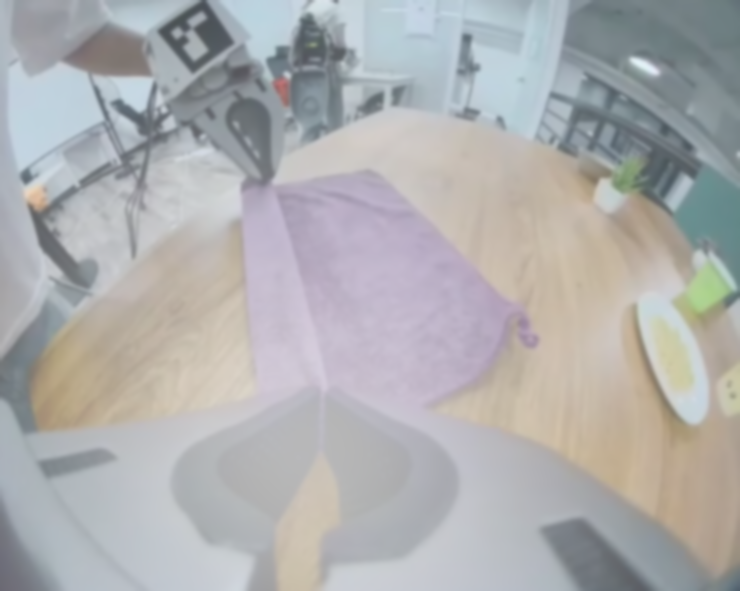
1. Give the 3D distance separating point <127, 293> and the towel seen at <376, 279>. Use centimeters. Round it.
23
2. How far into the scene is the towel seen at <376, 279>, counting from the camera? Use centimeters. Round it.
18
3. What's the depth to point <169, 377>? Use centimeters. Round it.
12
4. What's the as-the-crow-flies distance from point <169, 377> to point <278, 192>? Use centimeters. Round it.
23
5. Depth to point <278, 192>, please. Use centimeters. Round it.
25
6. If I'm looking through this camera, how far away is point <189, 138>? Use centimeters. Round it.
242
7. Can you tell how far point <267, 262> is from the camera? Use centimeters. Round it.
17
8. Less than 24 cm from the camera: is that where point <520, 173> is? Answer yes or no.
no
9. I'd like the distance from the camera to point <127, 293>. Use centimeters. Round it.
15
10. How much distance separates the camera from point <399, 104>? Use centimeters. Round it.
200
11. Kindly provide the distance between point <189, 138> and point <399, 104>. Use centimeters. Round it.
320
